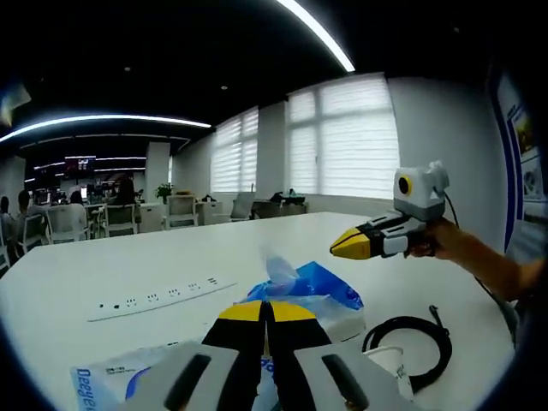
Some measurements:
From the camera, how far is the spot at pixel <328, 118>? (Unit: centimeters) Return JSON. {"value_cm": 222.2}
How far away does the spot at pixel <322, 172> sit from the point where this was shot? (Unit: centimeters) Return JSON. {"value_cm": 238.4}
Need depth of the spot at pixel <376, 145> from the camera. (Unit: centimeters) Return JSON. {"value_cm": 182.3}
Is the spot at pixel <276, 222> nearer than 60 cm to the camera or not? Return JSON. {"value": false}
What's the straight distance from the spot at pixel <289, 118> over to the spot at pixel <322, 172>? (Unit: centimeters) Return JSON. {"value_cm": 112.2}
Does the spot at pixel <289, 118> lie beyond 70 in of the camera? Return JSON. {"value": true}
